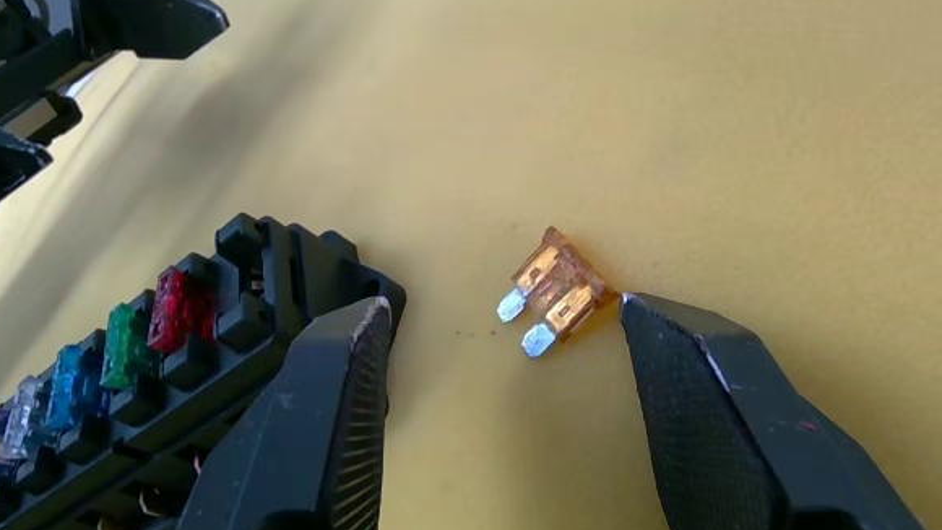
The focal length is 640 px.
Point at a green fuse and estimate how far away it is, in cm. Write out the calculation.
Location: (129, 355)
Opposite edges: (106, 345), (153, 350)
Span in pixels = √((153 - 106)² + (350 - 345)²) = 47 px
Physical span ≈ 1.0 cm
Depth = focal length × physical span / span in pixels = 640 × 1.0 / 47 = 13.6 cm
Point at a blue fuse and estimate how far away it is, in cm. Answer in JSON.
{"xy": [78, 394], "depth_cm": 14.1}
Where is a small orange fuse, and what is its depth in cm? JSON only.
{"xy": [557, 282], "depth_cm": 11.3}
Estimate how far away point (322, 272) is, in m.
0.13
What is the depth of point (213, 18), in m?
0.20
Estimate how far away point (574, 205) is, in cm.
12.3
